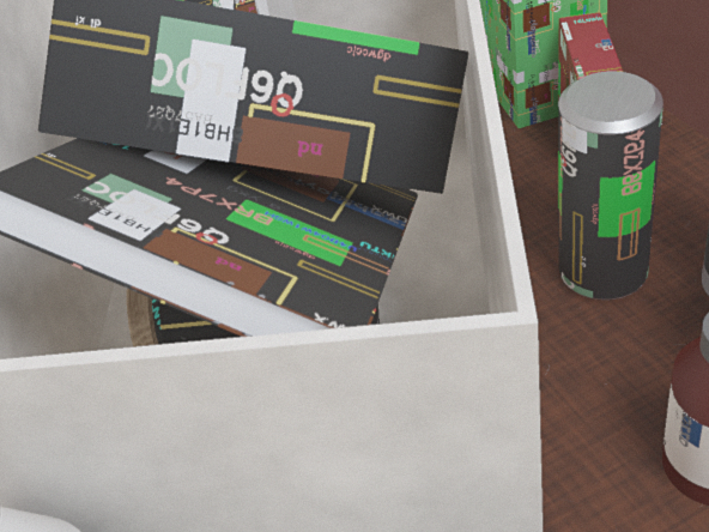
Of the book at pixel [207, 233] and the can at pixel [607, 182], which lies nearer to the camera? The book
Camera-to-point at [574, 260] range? 58 cm
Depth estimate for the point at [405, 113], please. 47 cm
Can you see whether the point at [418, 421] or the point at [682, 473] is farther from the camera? The point at [682, 473]
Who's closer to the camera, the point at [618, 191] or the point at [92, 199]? The point at [92, 199]
